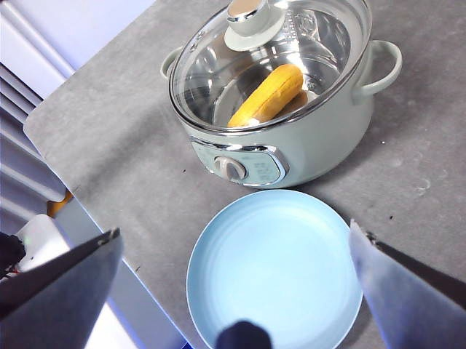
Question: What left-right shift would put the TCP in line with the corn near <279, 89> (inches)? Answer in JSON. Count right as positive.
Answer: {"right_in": 2.1}

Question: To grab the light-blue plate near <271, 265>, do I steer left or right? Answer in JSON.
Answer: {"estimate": "right"}

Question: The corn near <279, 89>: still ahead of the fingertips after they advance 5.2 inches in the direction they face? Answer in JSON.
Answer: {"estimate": true}

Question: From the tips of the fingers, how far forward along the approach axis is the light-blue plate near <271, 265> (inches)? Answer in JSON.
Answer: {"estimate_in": 8.1}

